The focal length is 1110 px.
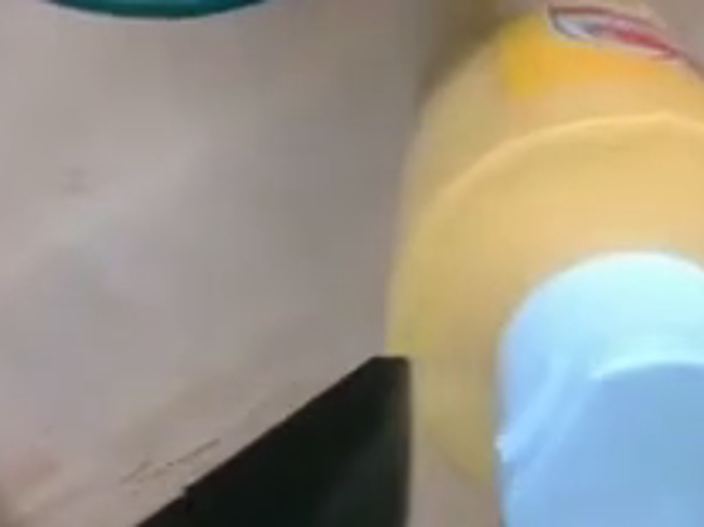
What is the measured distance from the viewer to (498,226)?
108 mm

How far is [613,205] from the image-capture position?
0.343 ft

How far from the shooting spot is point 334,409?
9.4 cm

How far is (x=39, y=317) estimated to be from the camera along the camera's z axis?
273mm

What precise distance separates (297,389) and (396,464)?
18.4 centimetres

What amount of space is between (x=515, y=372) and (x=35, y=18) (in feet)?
0.580

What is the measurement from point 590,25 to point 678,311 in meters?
0.059

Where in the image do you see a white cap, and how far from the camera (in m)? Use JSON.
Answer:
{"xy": [661, 447], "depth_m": 0.085}

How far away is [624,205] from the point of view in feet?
0.342

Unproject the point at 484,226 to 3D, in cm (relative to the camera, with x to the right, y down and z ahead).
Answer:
(1.3, -0.4, 10.8)

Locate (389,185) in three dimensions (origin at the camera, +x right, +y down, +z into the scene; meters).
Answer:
(0.009, -0.018, 0.250)

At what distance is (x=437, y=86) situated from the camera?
0.150 metres

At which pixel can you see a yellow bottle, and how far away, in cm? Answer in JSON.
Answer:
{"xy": [596, 164], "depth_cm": 10.6}

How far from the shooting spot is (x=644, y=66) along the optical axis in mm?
123

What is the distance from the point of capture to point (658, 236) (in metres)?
0.104

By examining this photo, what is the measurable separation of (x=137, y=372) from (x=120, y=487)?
35mm
